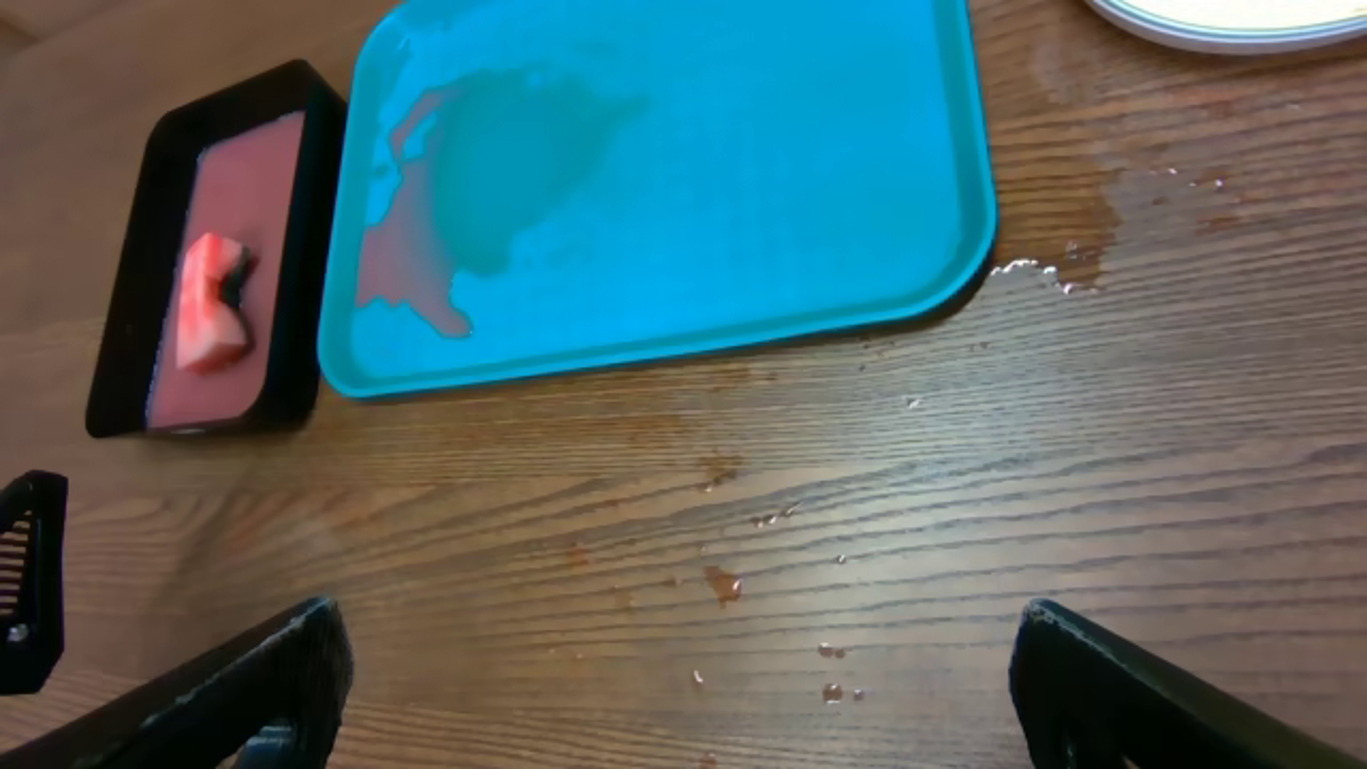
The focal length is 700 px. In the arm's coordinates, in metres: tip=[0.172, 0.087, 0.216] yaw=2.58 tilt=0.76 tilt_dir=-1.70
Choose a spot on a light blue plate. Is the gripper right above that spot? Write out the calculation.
Light blue plate: pixel (663, 178)
Spot straight below the gripper: (872, 585)
Offset right in the image: about -0.103 m
Offset up in the image: about 0.219 m
Image right, in the arm's axes = (cos(yaw), sin(yaw)) = (cos(2.58), sin(2.58)) = (-0.846, 0.533)
Image up, in the arm's axes = (-sin(yaw), cos(yaw)) = (-0.533, -0.846)
Move = offset right * image right + offset up * image up = -0.103 * (-0.846, 0.533) + 0.219 * (-0.533, -0.846) = (-0.030, -0.240) m
New position = tip + move = (0.172, 0.087) + (-0.030, -0.240) = (0.142, -0.153) m
Length of the move = sqrt((-0.030)^2 + (-0.240)^2) = 0.242 m
Lined up (within 0.02 m)? 0.242 >= 0.02, so no
